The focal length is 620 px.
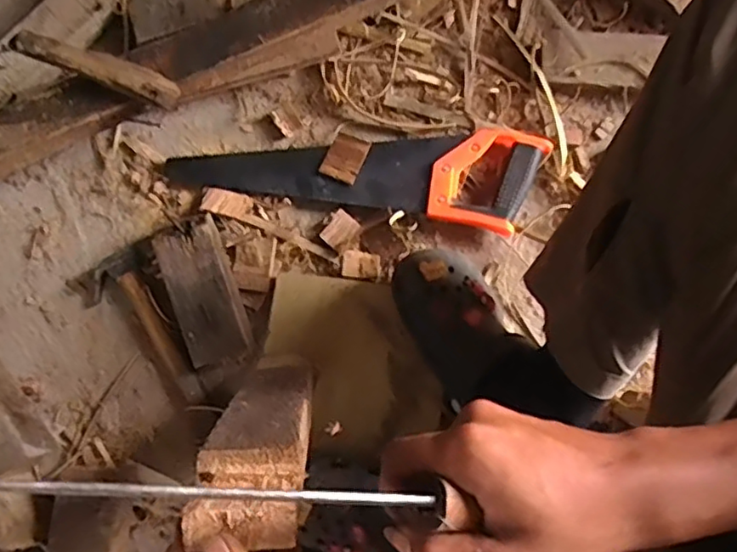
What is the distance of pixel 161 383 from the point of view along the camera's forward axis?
0.690m

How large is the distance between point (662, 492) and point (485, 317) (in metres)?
0.363

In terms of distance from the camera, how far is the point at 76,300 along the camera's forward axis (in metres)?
0.700

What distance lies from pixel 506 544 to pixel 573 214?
1.254 feet

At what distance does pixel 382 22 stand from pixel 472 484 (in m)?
0.621

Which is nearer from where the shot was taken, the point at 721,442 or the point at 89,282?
the point at 721,442

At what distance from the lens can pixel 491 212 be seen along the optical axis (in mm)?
704

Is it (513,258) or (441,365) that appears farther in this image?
(513,258)

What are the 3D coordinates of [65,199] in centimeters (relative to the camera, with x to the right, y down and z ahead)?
(-35.8, -9.1, 72.2)

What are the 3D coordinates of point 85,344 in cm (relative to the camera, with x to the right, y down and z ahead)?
(-32.1, 7.8, 69.5)

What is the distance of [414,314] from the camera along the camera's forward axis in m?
0.657

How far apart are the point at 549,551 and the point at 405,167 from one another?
0.525m

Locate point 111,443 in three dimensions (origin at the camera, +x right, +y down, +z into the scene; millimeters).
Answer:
(-281, 184, 672)

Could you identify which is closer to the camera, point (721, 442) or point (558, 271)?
point (721, 442)

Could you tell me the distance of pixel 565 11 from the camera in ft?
2.561

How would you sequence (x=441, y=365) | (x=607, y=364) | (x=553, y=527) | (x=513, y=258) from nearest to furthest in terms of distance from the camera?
(x=553, y=527)
(x=607, y=364)
(x=441, y=365)
(x=513, y=258)

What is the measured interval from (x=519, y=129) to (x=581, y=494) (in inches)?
22.08

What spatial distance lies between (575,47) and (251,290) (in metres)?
0.475

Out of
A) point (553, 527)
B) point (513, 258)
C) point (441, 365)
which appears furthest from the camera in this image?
point (513, 258)

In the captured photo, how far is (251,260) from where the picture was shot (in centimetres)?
70.2

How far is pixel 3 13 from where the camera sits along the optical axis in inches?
29.95

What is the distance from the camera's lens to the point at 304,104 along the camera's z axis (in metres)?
0.750

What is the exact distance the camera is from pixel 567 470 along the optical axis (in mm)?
284
